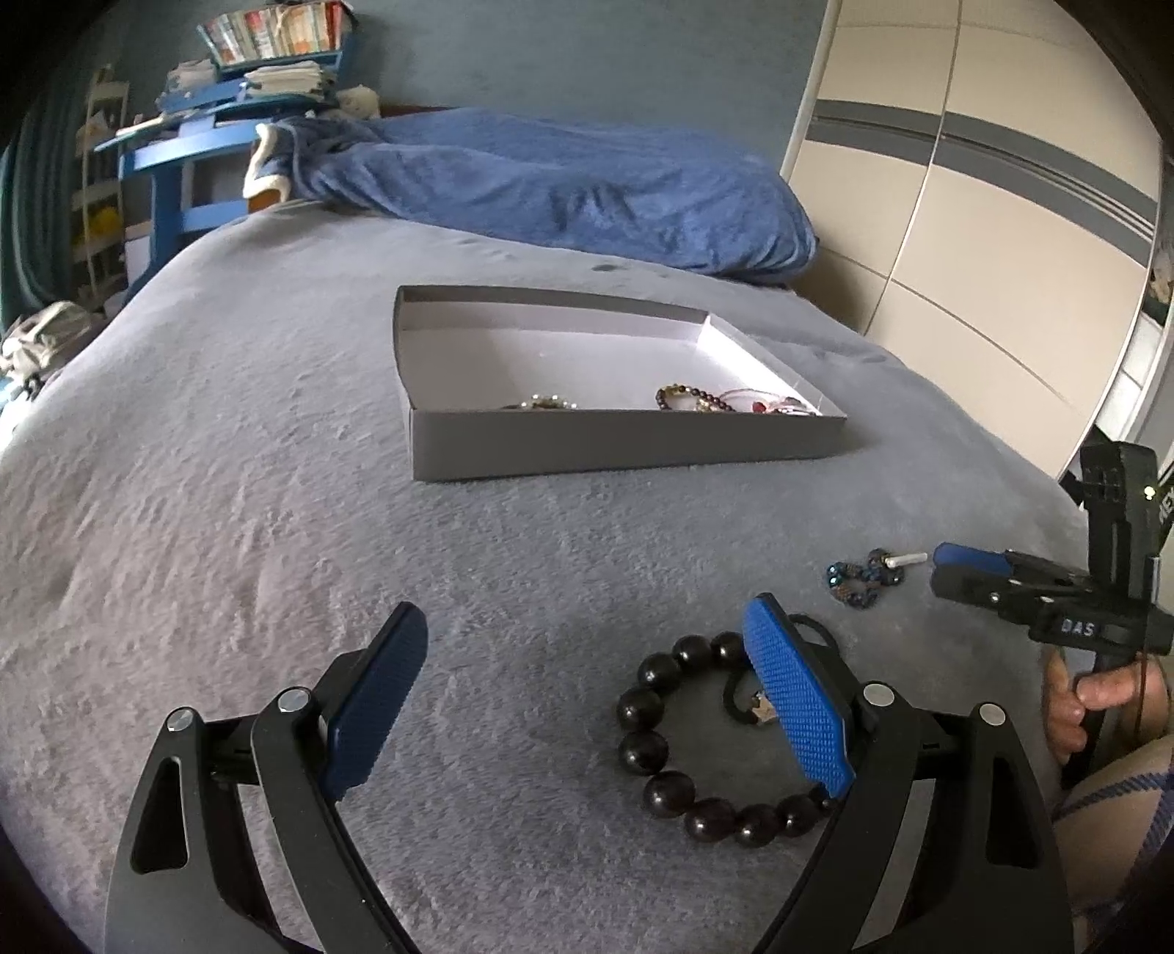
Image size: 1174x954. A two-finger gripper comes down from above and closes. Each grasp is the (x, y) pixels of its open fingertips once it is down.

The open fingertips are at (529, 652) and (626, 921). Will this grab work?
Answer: No

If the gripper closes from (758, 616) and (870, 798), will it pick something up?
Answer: No

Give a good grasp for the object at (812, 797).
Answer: [[676, 634], [781, 859]]

